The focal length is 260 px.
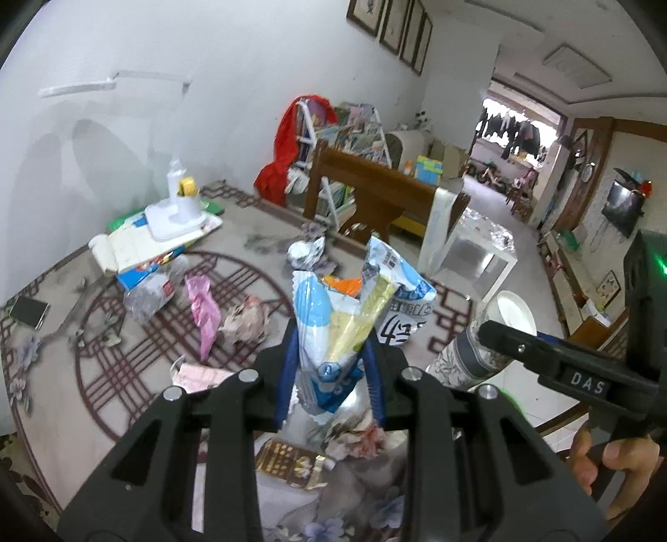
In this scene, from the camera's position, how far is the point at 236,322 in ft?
1.100

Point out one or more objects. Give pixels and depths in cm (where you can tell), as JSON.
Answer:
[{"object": "white side table", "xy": [479, 250]}, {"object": "phone", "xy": [29, 312]}, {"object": "patterned table", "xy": [63, 375]}, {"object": "gold wrapper", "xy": [287, 462], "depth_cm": 22.9}, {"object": "pink wrapper", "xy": [204, 309]}, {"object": "wooden chair", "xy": [367, 191], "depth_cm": 63.9}]

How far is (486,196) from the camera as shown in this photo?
4175mm

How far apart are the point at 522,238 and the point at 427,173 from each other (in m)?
2.557

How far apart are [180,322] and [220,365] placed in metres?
0.113

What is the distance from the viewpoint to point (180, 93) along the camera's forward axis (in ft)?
1.724

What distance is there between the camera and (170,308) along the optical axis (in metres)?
0.393

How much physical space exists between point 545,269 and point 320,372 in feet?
11.748

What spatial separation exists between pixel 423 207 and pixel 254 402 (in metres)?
0.592

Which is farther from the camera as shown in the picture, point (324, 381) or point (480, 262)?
point (480, 262)

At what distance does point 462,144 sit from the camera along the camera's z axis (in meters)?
2.990

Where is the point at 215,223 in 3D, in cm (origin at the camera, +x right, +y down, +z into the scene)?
(-28.7, -9.6, 58.7)

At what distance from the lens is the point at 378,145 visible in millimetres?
1606

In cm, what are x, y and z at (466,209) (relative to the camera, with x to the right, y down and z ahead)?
(116.4, -44.9, 196.7)

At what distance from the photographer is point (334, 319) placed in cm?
10.8

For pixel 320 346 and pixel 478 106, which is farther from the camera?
pixel 478 106

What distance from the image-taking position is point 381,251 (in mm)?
129
